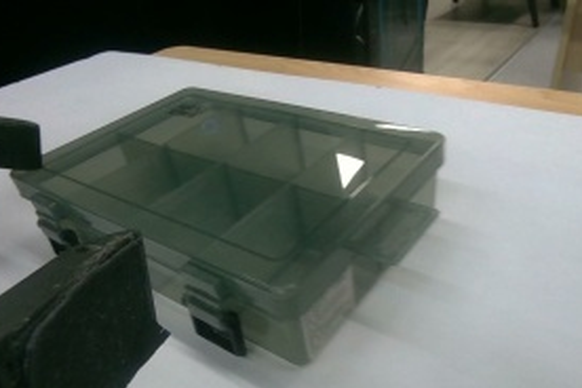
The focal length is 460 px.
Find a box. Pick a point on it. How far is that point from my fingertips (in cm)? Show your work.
Where the fingertips would meet: pixel (383, 279), depth ≈ 11.2 cm
Box: pixel (216, 180), depth ≈ 24.1 cm
Forward = object depth - fingertip depth = 24.1 - 11.2 = 12.9 cm
Right of the fingertips ≈ -7.8 cm
Down from the fingertips ≈ -4.5 cm
Straight-line distance = sqrt(forward^2 + right^2 + down^2) = sqrt(12.9^2 + (-7.8)^2 + (-4.5)^2) = 15.7 cm
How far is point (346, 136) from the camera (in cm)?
26.2
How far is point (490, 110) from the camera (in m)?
0.366
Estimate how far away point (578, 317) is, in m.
0.198
